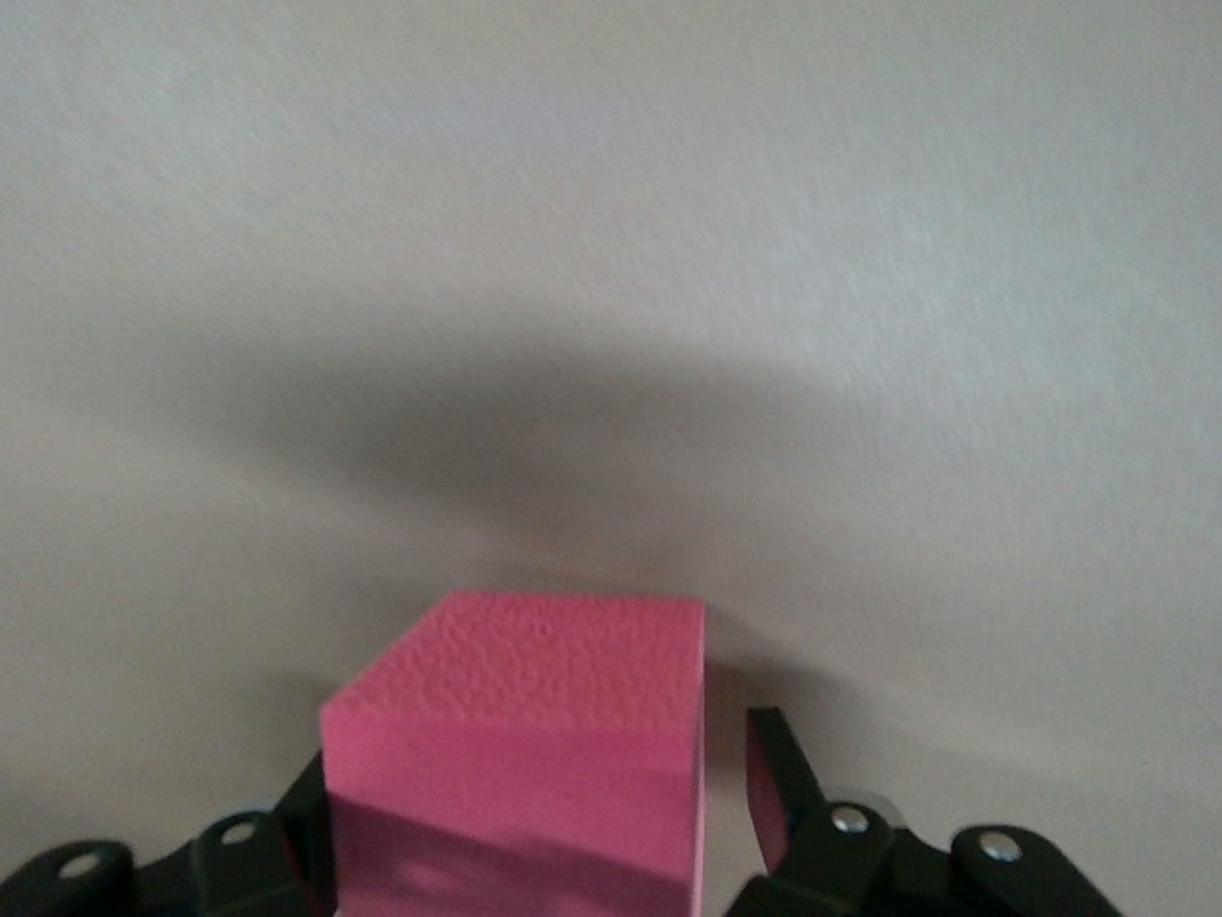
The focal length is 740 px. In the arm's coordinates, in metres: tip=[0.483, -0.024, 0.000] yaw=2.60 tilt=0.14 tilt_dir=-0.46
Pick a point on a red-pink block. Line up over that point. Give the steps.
Red-pink block: pixel (526, 747)
Where the gripper would land: (566, 730)
Offset right in the picture ≈ 0.004 m
Offset up in the picture ≈ 0.022 m (as if seen from straight overhead; perspective puts the point's pixel below the landing spot)
Picture right, in the arm's axes = (cos(yaw), sin(yaw)) = (cos(2.60), sin(2.60)) = (-0.857, 0.516)
Picture up, in the arm's axes = (-sin(yaw), cos(yaw)) = (-0.516, -0.857)
Move = offset right × picture right + offset up × picture up = 0.004 × (-0.857, 0.516) + 0.022 × (-0.516, -0.857) = (-0.015, -0.017) m
Goal = tip + move = (0.483, -0.024) + (-0.015, -0.017) = (0.468, -0.041) m
Length of the move = √((-0.015)² + (-0.017)²) = 0.023 m
Lined up already (within 0.02 m)? 0.023 ≥ 0.02, so no
